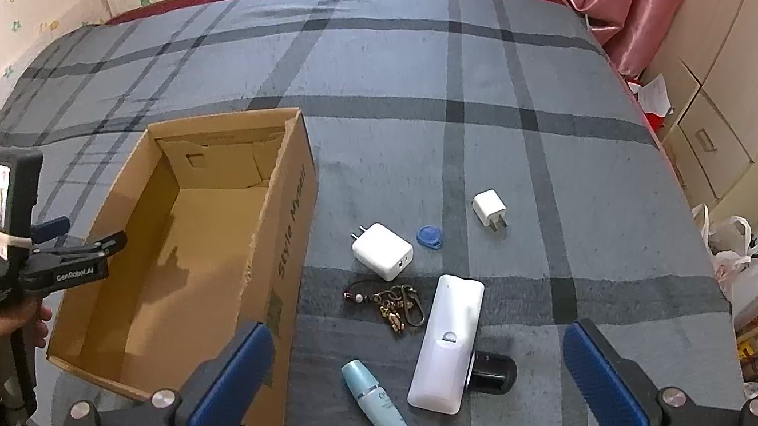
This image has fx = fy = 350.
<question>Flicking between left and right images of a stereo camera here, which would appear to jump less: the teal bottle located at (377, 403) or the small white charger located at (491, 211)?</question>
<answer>the small white charger</answer>
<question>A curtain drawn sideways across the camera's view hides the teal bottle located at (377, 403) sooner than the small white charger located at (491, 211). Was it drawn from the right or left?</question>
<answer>left</answer>
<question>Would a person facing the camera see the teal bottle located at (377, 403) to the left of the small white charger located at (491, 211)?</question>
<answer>no</answer>
